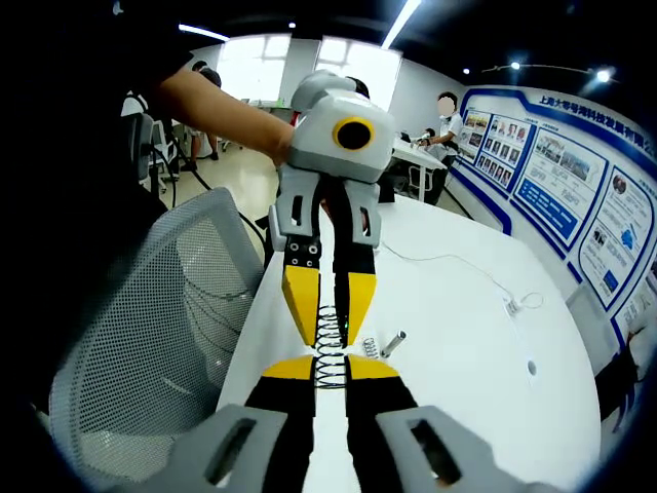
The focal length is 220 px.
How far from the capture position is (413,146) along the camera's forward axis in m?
2.37

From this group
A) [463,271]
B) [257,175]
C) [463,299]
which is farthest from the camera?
[257,175]

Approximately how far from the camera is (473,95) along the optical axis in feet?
9.04

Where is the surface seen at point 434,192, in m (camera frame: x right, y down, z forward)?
(1.256, -0.754, 2.376)

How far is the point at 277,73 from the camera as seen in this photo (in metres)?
3.30

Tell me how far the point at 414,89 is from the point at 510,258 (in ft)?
14.36

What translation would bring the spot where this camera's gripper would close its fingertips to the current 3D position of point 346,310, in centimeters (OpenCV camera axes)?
(0.5, -2.6, 0.8)

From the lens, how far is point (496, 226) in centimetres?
237.4

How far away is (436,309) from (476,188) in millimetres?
3539

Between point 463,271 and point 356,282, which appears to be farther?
point 463,271

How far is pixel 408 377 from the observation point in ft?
0.86

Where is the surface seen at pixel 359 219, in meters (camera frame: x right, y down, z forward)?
(0.020, -0.026, 0.157)

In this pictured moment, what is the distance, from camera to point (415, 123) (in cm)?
370.4

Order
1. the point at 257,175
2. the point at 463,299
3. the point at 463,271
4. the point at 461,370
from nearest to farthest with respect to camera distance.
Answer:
the point at 461,370
the point at 463,299
the point at 463,271
the point at 257,175

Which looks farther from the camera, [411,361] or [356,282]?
[411,361]

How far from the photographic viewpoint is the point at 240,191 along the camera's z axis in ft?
7.35

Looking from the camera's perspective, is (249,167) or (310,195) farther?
(249,167)

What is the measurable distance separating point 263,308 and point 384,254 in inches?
11.44

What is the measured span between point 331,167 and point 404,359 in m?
0.28

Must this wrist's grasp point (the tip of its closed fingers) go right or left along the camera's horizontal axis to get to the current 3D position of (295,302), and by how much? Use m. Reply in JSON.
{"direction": "left", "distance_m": 0.026}

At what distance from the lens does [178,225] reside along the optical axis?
0.22 m

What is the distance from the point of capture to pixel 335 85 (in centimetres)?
12.8

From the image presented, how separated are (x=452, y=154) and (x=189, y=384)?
2.92 meters

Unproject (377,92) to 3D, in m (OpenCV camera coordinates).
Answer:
(0.914, -3.274, 3.450)

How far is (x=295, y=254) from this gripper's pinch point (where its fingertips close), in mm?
68

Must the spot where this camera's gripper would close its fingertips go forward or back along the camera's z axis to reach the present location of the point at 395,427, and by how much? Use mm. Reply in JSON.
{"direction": "back", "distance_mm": 80}

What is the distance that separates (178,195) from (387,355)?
103.22 inches
